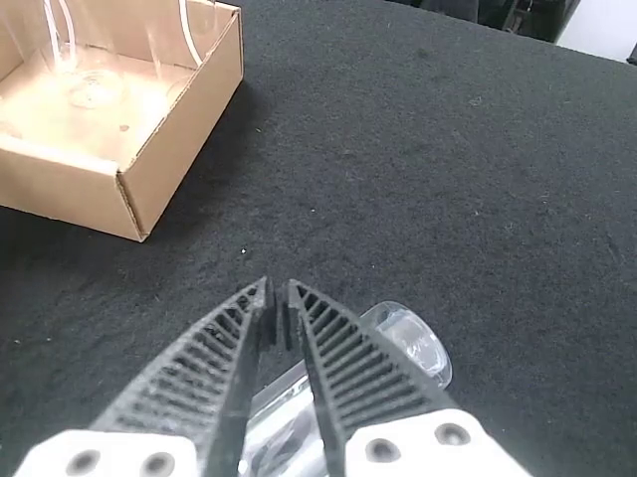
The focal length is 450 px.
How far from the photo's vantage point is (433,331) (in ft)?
0.774

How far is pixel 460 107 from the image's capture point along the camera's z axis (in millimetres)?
349

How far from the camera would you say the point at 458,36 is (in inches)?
16.56

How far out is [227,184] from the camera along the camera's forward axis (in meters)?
0.284

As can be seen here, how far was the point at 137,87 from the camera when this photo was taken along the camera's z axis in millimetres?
343

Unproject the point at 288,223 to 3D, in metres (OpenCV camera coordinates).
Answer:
(-0.023, -0.009, 0.268)

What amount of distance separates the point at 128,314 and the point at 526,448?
7.88 inches

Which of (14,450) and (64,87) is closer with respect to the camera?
(14,450)

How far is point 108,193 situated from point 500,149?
0.255 meters

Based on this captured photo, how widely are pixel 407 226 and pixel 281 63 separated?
0.608 feet

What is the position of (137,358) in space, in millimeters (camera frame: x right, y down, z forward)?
(-90, 57, 214)

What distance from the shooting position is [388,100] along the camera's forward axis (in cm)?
34.8

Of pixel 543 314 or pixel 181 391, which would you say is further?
pixel 543 314

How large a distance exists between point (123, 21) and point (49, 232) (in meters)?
0.195

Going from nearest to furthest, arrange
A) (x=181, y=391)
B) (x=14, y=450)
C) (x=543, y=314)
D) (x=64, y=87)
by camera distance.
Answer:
1. (x=181, y=391)
2. (x=14, y=450)
3. (x=543, y=314)
4. (x=64, y=87)

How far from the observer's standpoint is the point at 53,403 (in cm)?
19.9

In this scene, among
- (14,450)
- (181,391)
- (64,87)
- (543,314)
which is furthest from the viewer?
(64,87)

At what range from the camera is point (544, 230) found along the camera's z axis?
0.921ft

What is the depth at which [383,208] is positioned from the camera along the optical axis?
0.282 meters

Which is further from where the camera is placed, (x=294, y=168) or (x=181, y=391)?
(x=294, y=168)

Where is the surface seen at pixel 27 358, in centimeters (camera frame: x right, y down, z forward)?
(-14.1, 5.6, 21.1)

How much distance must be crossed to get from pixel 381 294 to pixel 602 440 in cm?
12.4

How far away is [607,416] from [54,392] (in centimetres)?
26.1
